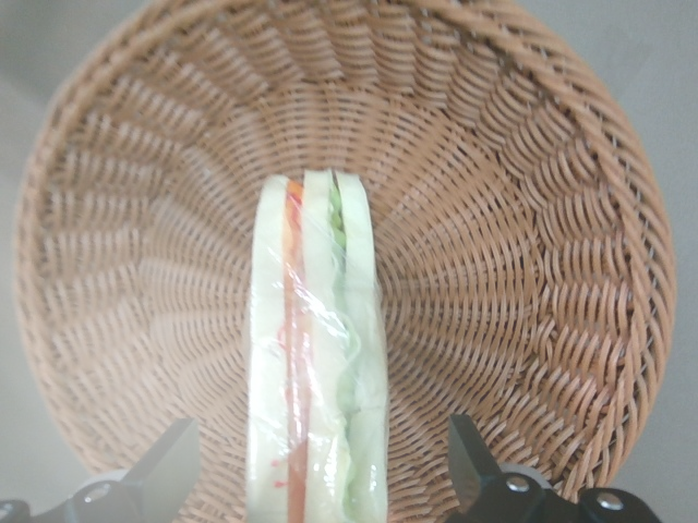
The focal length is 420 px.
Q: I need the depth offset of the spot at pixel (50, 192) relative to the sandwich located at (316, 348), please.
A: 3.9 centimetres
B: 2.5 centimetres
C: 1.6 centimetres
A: A
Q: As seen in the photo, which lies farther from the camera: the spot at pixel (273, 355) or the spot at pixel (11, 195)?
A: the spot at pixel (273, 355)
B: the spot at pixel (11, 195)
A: B
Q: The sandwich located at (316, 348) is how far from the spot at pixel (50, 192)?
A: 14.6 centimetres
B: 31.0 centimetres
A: A
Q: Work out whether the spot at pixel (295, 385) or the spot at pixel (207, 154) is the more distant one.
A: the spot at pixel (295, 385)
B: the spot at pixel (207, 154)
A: B
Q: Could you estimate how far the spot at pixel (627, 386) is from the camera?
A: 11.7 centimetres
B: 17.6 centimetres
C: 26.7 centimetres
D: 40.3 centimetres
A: B
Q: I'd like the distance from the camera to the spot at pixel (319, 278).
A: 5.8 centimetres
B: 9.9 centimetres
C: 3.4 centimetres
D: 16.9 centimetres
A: D
